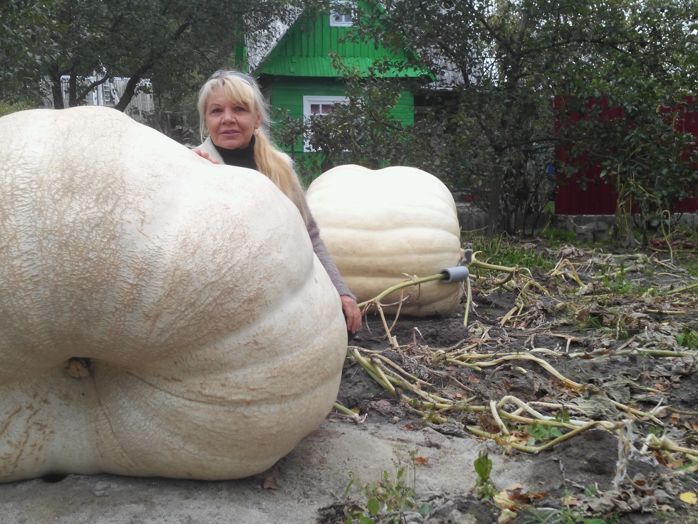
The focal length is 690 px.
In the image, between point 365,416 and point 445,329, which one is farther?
point 445,329

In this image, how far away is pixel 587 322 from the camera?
3.66 metres

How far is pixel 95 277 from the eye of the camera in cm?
145

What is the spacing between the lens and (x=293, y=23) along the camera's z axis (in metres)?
13.7

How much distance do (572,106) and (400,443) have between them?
19.5 feet

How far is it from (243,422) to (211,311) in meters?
0.31

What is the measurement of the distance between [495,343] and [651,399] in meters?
0.91

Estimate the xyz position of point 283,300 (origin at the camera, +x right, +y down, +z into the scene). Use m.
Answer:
(-0.16, 0.09, 1.67)

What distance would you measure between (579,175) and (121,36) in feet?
25.4

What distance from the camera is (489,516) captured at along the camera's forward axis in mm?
1641

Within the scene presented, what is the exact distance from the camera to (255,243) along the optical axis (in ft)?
5.28

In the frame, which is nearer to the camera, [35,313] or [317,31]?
[35,313]

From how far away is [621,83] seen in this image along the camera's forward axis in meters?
6.88

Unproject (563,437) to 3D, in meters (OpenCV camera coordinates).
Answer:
(0.64, 0.52, 2.08)

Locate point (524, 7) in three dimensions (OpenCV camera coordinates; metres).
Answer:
(1.80, -2.61, 7.11)

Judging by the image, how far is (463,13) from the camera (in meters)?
7.24

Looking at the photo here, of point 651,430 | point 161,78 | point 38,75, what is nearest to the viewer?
point 651,430

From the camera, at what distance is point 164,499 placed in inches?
66.8

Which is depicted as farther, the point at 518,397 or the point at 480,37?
the point at 480,37

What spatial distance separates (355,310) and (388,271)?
3.61ft

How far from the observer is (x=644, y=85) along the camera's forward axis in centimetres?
677

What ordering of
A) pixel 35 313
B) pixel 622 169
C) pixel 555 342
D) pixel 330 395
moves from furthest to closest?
pixel 622 169, pixel 555 342, pixel 330 395, pixel 35 313

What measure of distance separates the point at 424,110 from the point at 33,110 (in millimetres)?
6319
